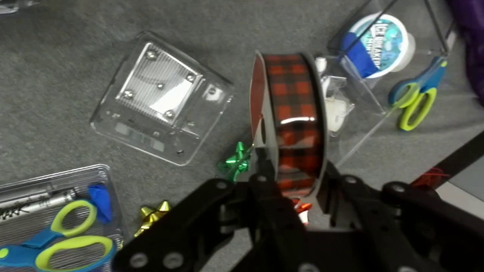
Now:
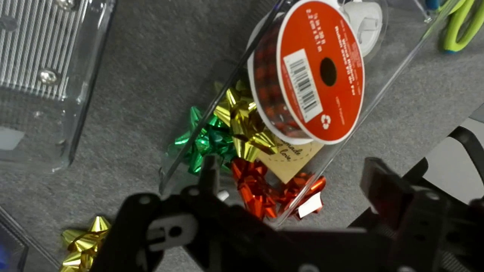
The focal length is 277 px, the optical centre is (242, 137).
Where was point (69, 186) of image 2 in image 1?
[154, 178]
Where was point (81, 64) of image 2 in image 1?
[186, 109]
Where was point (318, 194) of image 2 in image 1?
[306, 212]
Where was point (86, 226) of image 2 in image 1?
[155, 206]
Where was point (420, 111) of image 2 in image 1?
[384, 166]
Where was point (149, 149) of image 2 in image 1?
[206, 163]
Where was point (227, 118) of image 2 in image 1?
hidden
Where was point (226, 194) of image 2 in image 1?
hidden
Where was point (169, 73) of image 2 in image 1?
[230, 120]
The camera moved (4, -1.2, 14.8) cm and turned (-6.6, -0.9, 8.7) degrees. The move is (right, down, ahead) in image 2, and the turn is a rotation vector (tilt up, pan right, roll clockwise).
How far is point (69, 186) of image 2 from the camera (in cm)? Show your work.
Match in image 1: (154, 178)
Lens distortion: small
Corrected for the turn = (154, 178) rotated by (6.6, 0.9, -8.7) degrees = (165, 158)
Shift in x = 165 - 69 = 96 px
Pixels from centre = 165 - 242 = -77 px
Depth = (focal length * move right - pixels from centre * move ahead) / shift = (277 * 4 - (-77) * 14.8) / 96 = (1108 - (-1139.6)) / 96 = 2247.6 / 96 = 23.4 cm
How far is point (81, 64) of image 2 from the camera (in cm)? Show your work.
Match in image 1: (186, 109)
Lens distortion: small
Corrected for the turn = (186, 109) rotated by (6.6, 0.9, -8.7) degrees = (184, 85)
Shift in x = 184 - 81 = 103 px
Pixels from centre = 184 - 242 = -58 px
Depth = (focal length * move right - pixels from centre * move ahead) / shift = (277 * 4 - (-58) * 14.8) / 103 = (1108 - (-858.4)) / 103 = 1966.4 / 103 = 19.1 cm
